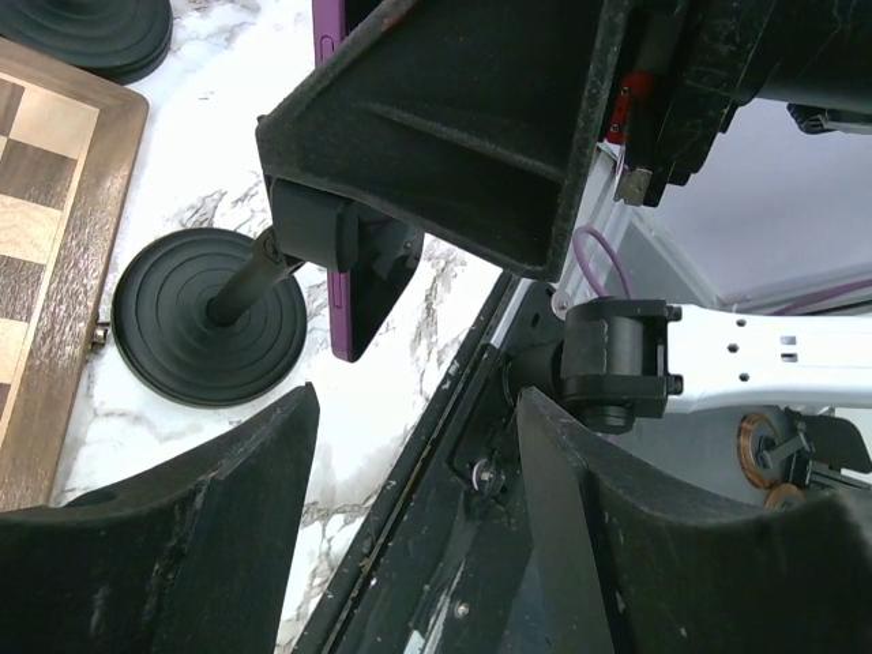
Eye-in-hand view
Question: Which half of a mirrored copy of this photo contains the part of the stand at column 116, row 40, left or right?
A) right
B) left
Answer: A)

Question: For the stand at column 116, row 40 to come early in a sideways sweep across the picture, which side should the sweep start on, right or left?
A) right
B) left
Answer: B)

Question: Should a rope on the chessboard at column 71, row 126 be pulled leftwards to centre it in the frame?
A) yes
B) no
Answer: B)

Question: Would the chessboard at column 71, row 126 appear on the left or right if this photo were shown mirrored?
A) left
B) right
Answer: B)

